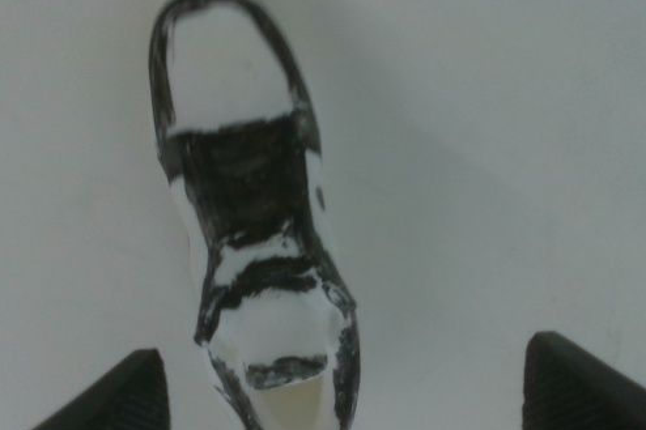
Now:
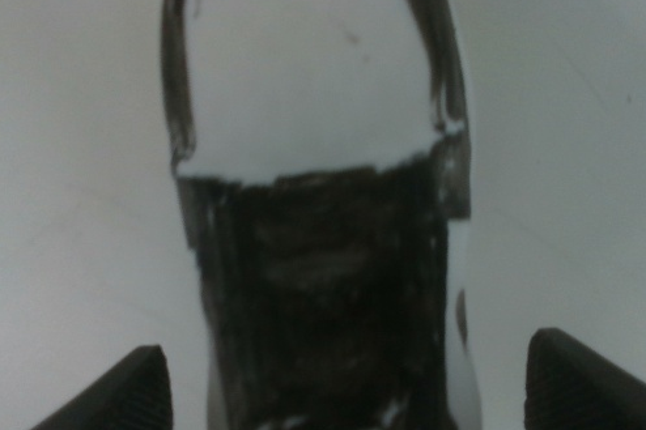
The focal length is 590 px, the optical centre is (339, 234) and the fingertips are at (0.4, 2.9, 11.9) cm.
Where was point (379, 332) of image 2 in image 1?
[275, 192]
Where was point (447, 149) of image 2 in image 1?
[300, 114]
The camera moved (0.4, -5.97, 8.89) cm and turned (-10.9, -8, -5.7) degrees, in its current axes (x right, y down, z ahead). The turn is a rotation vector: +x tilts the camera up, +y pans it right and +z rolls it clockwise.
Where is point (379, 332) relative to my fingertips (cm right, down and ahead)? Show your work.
Match in image 1: (275, 192)
Lens distortion: small
Without the rotation = (275, 192) rotated by (10.9, 8, 5.7) degrees = (367, 74)
Parallax in y = 74 - 332 = -258 px
Pixels from centre = 74 - 234 = -160 px
Depth = (focal length * move down - pixels from centre * move ahead) / parallax = (590 * (-5.97) - (-160) * 8.89) / (-258) = (-3522.3 - (-1422.4)) / (-258) = -2099.9 / (-258) = 8.1 cm
Right of the camera = (x - centre x) * depth / focal length = (379 - 339) * 8.1 / 590 = 0.5 cm
Down from the camera = (y - centre y) * depth / focal length = (332 - 234) * 8.1 / 590 = 1.3 cm
From the fingertips = (right, down, depth) - fingertips = (0.5, 1.3, 8.1) - (0.4, 2.9, 11.9) = (0.1, -1.6, -3.8) cm
Would the fingertips close on that exact spot? no
